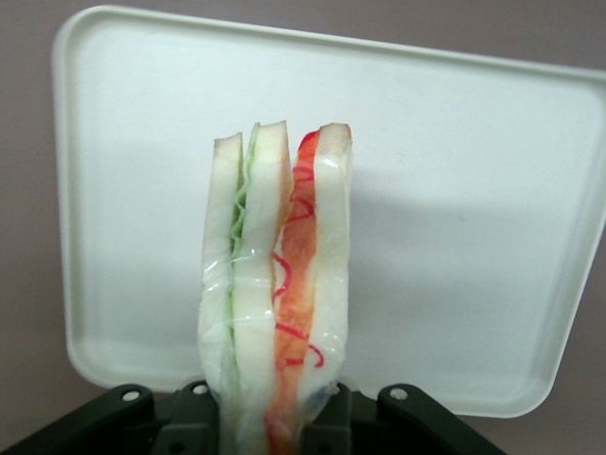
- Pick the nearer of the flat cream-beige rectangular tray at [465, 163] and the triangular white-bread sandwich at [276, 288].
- The triangular white-bread sandwich.
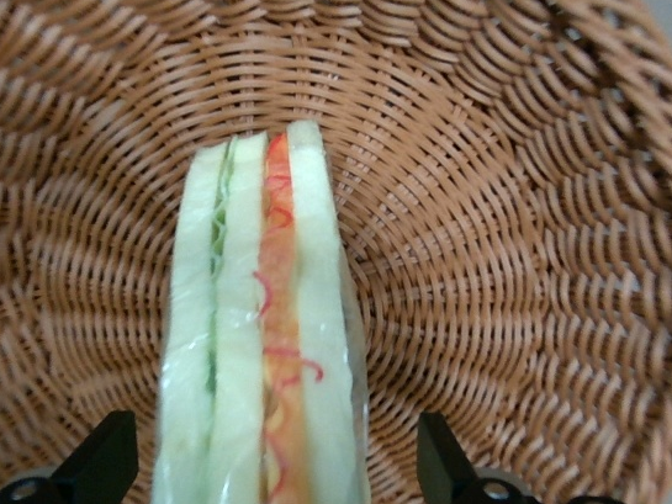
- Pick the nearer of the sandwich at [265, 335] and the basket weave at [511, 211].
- The sandwich.
